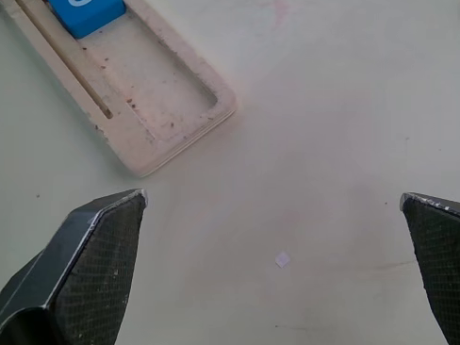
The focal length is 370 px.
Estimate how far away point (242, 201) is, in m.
0.156
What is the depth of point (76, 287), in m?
0.062
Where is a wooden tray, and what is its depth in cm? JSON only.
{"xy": [152, 96], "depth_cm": 18.1}
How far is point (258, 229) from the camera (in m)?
0.150
